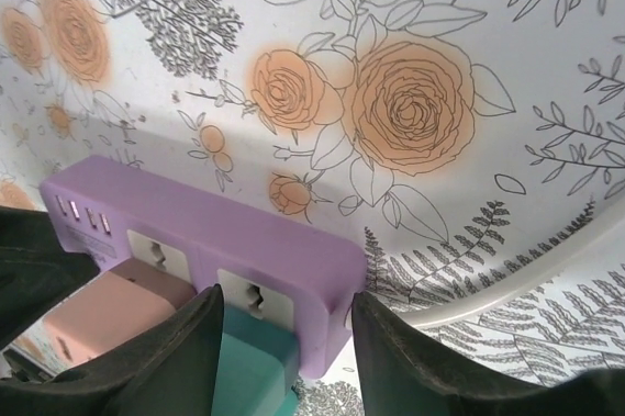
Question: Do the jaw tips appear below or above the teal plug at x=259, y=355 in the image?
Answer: Above.

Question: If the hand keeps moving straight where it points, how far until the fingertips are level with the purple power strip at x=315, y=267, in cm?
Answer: About 0.9 centimeters.

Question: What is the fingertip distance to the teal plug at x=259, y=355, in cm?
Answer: Roughly 2.3 centimeters.

